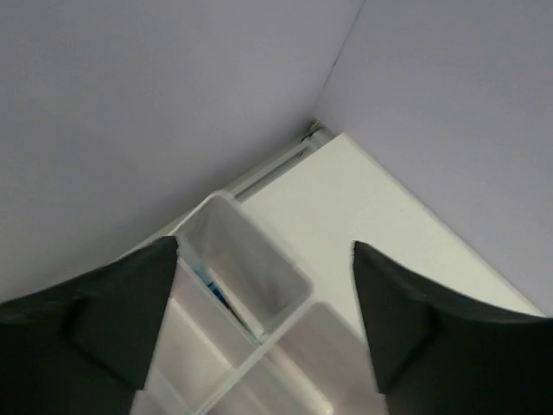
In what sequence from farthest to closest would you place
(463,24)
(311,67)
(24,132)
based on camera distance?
(311,67) → (463,24) → (24,132)

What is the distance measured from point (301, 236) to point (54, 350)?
0.33 metres

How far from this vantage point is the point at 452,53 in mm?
337

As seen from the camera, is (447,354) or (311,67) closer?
(447,354)

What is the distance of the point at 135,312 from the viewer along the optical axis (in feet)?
0.35

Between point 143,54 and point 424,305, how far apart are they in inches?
8.38

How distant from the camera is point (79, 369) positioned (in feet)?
0.26

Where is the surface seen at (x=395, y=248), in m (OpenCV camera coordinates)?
(0.145, 0.046, 0.414)

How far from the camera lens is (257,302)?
0.28m

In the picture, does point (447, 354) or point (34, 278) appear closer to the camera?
point (447, 354)

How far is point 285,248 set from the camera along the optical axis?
377 mm

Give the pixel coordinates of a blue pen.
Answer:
(213, 287)

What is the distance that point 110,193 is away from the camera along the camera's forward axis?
287 millimetres

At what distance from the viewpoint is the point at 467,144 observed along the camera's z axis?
374mm

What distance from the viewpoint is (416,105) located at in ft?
1.29

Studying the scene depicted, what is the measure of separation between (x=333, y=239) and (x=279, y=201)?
0.08m

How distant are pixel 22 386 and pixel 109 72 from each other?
188 millimetres

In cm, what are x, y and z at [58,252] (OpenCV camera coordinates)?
(-18.9, 3.6, 29.1)
